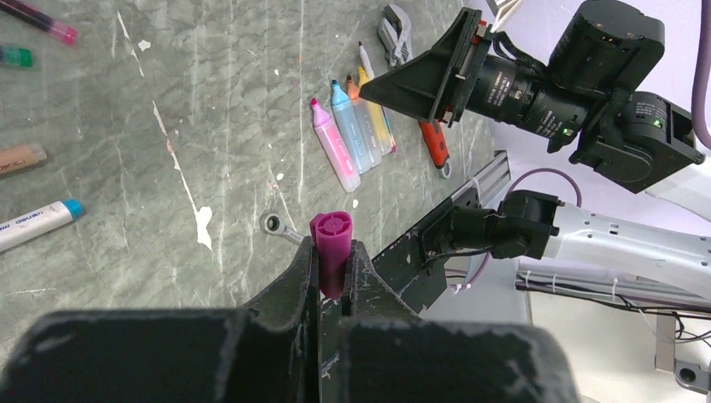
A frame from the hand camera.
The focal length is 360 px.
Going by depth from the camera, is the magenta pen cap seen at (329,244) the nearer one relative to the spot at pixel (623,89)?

Yes

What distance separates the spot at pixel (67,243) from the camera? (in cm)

21.5 centimeters

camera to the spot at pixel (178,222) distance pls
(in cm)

26.4 centimeters

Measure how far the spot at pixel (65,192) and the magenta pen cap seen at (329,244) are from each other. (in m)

0.194 meters

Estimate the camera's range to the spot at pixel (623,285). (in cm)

70.1 centimeters

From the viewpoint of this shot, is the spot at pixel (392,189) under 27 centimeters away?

No

